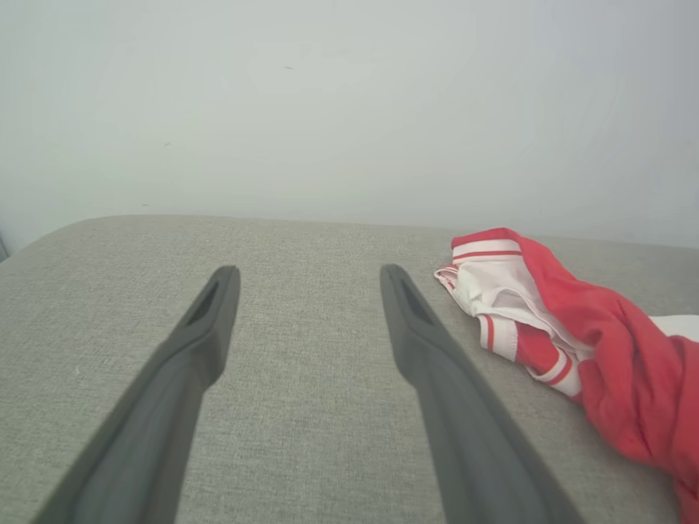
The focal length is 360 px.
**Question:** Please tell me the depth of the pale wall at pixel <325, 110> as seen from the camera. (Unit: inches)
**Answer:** 20.4 inches

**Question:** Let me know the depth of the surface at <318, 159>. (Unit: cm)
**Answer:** 55.5 centimeters

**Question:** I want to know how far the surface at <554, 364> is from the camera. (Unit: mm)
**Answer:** 229 millimeters

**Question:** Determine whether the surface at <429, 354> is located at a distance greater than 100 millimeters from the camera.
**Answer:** nope

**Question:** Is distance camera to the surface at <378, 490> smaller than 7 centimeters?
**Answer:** nope

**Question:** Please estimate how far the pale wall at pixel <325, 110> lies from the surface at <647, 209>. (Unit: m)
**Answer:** 0.542 meters

